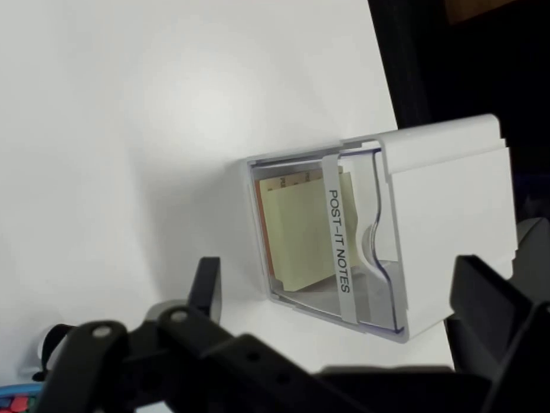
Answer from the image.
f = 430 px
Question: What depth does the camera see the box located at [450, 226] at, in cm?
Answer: Estimated at 25 cm.

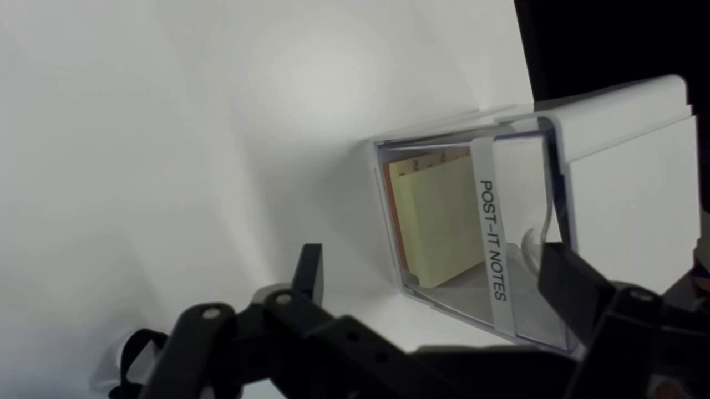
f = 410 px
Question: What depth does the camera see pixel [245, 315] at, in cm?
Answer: Estimated at 12 cm.

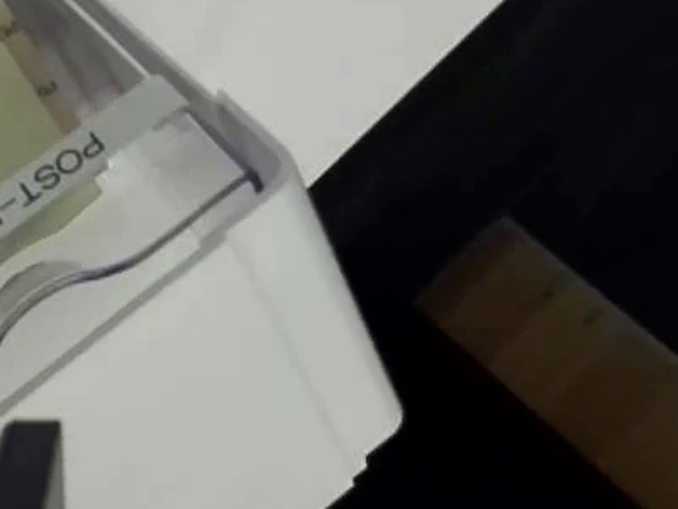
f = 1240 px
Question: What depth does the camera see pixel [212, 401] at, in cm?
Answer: Estimated at 27 cm.

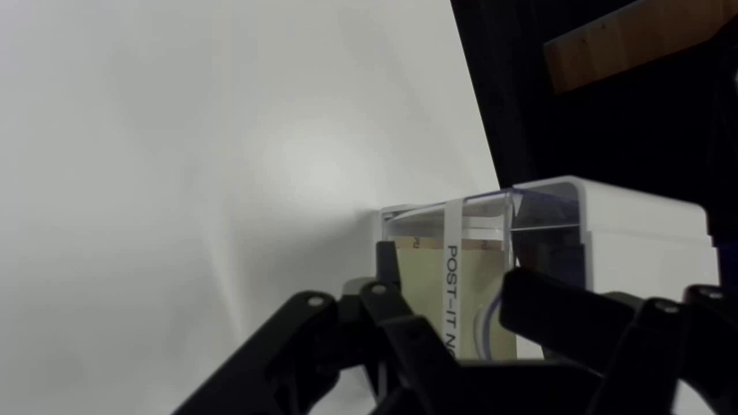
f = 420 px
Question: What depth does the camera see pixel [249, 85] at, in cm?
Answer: Estimated at 22 cm.

